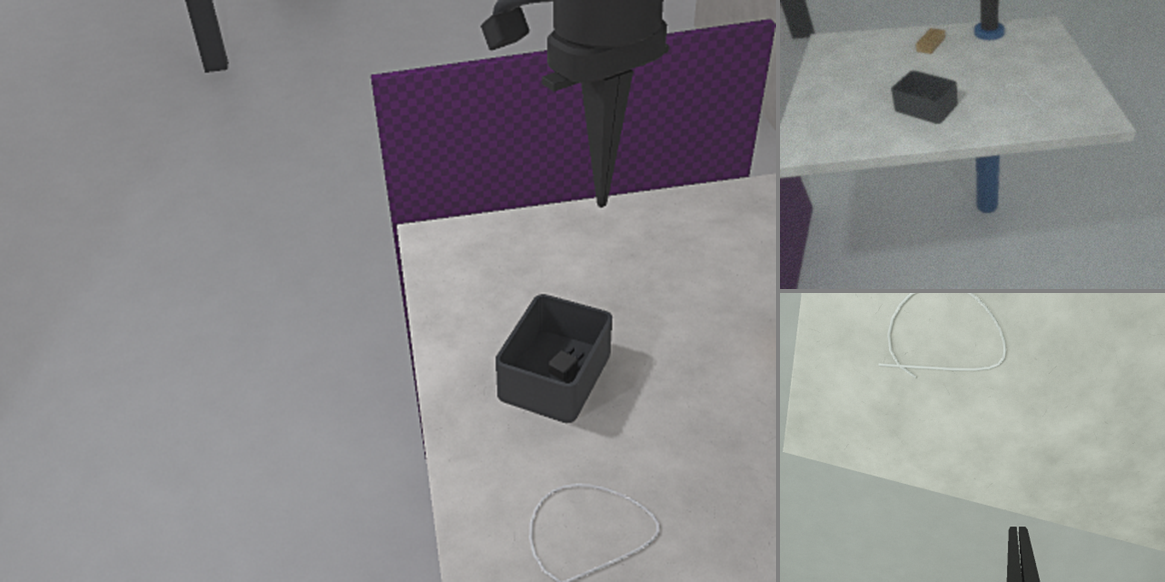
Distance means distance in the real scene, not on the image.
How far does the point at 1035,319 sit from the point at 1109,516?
0.32 m or so.
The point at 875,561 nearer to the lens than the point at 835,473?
Nope.
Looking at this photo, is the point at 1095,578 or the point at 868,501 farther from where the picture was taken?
The point at 1095,578 is the more distant one.
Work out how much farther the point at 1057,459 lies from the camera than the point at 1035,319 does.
About 0.12 m further away.
